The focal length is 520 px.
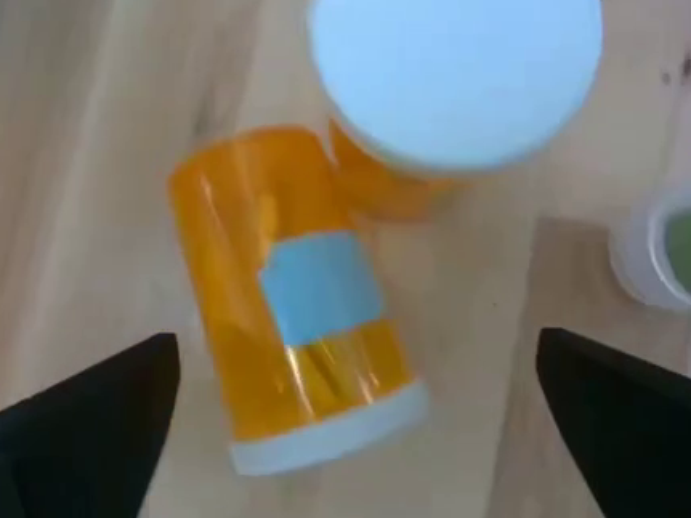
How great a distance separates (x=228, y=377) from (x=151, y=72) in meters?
0.096

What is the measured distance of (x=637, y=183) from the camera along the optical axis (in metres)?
0.151

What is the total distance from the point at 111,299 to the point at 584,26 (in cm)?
12.8

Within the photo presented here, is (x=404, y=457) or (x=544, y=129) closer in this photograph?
(x=544, y=129)

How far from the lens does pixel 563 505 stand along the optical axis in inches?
5.61

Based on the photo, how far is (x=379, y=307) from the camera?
110 mm

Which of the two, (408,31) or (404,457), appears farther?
(404,457)

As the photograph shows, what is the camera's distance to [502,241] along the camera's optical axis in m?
0.148

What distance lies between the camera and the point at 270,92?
149 millimetres

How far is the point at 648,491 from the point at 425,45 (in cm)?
7.4

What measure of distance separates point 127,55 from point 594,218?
0.142 meters

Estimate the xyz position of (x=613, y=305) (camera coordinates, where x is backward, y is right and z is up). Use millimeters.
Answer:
(-148, 73, -13)

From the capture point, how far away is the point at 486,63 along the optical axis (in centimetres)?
8.1

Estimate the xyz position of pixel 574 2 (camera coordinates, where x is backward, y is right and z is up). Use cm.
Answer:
(-8.3, 3.5, 4.0)

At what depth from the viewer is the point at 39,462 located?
0.059 meters

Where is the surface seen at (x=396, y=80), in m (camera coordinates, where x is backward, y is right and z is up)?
(-0.080, 0.008, 0.027)

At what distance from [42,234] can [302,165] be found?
3.36 inches

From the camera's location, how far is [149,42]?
5.87 inches

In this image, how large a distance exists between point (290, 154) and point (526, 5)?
0.167 ft

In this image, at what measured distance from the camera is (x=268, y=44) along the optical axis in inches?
5.93

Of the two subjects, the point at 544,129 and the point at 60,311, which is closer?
the point at 544,129
